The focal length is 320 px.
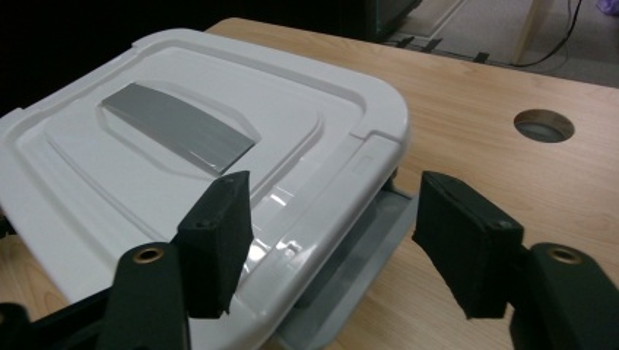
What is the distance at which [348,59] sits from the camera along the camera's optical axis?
443mm

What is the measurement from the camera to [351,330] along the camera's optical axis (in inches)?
8.49

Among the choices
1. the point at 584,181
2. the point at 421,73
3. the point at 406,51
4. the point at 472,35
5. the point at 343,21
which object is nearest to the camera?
the point at 584,181

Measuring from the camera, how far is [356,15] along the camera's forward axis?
1348mm

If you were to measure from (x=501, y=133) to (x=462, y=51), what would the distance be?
1.484 metres

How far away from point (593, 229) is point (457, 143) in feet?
0.404

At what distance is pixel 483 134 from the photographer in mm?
312

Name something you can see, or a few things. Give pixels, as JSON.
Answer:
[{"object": "grey side latch", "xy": [349, 282]}]

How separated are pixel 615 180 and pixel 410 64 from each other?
0.242 metres

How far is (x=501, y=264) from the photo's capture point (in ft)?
0.231

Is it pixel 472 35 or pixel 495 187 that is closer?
pixel 495 187

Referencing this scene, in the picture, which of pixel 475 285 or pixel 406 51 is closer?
pixel 475 285

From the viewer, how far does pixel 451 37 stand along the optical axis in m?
1.656

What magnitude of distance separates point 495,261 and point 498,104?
32.4cm

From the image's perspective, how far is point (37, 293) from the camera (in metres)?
0.274

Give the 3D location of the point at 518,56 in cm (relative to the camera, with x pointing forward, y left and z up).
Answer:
(139.8, -93.4, 52.7)

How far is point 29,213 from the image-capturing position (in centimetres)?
16.4

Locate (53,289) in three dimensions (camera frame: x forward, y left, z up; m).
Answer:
(0.275, 0.223, -0.101)
